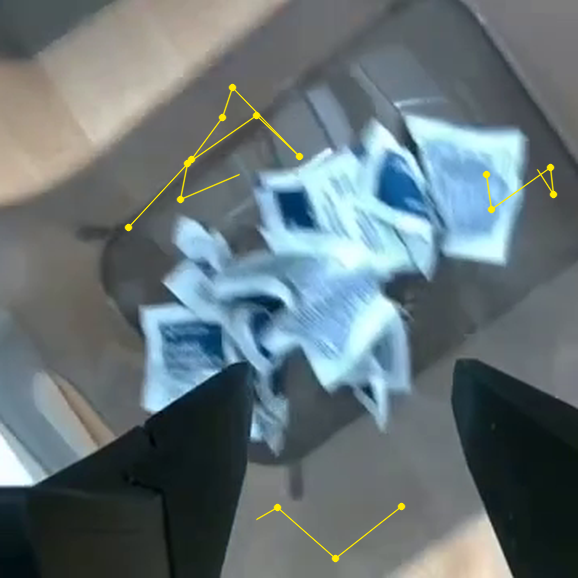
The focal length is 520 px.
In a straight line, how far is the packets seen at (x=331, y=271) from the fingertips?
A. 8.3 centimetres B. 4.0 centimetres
A.
